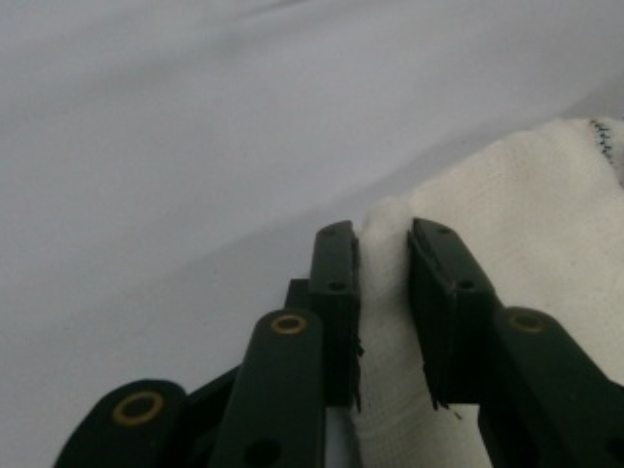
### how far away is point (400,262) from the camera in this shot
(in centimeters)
9.6 cm

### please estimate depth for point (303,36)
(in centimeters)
15.1 cm

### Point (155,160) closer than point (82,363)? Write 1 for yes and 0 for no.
0

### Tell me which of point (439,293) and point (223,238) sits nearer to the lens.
point (439,293)

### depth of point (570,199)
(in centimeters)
11.5 cm

